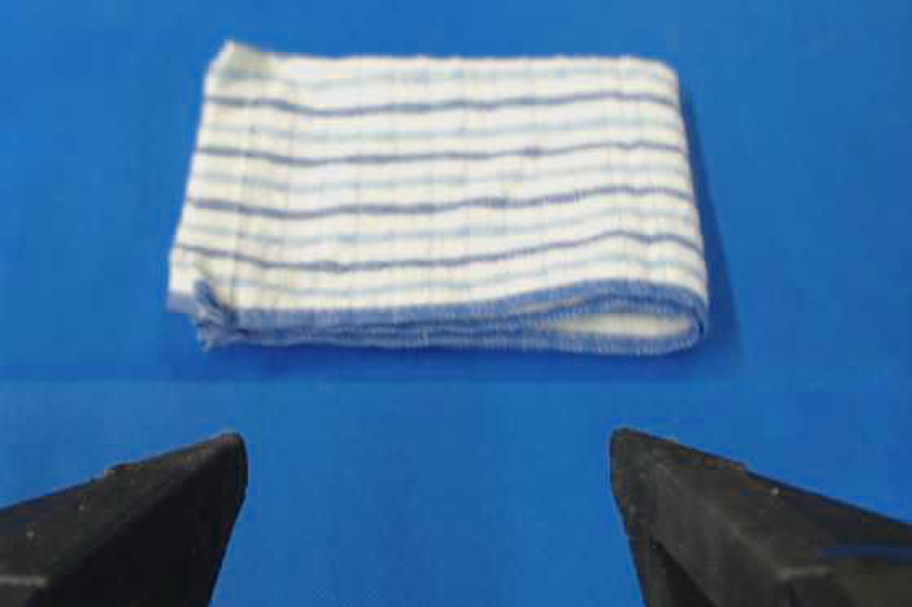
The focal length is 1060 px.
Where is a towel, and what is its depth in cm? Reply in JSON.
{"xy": [444, 196], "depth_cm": 37.4}
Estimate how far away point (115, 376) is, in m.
0.340
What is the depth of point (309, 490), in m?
0.313
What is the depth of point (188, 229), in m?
0.360
